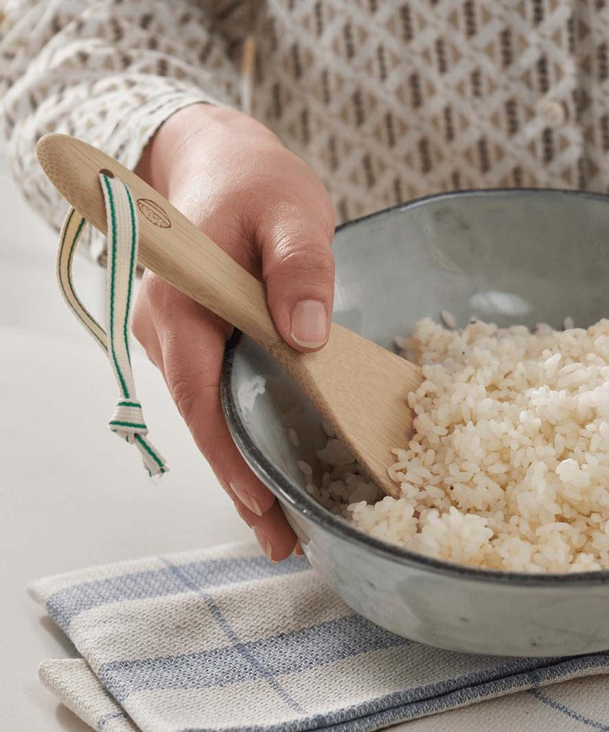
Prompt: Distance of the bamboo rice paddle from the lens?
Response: Estimated at 48.9 centimetres.

